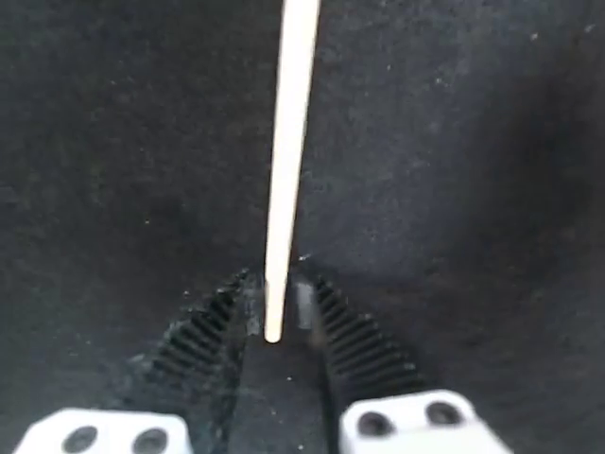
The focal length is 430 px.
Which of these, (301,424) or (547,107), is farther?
(301,424)

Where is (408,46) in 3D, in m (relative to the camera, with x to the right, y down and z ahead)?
(0.024, -0.037, 0.092)

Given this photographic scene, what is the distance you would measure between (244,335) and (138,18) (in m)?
0.078

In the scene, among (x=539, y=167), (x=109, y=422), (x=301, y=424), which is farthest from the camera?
(x=301, y=424)

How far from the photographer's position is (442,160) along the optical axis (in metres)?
0.103

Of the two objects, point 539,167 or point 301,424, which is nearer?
point 539,167

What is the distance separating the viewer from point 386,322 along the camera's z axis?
0.124 meters

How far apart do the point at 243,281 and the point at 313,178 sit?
34mm

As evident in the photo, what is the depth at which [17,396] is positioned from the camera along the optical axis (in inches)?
5.50

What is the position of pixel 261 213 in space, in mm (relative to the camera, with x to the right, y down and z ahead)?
(-9, -2, 110)

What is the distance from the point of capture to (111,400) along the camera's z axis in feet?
0.276

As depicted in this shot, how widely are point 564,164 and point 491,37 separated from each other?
1.43 inches

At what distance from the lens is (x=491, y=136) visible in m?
0.101

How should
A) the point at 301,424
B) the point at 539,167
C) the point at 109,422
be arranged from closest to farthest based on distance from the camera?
the point at 109,422 → the point at 539,167 → the point at 301,424

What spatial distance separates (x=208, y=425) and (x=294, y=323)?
43mm

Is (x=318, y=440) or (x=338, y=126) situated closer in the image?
(x=338, y=126)

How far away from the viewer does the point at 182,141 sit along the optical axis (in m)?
0.102

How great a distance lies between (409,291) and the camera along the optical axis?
0.392ft

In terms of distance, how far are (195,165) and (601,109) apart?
0.095 m

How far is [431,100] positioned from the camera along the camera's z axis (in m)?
0.097

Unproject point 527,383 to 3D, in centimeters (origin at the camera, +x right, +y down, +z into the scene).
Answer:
(7.1, 5.0, 13.3)

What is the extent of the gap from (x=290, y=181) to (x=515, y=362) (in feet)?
0.292

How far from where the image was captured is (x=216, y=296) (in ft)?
0.363
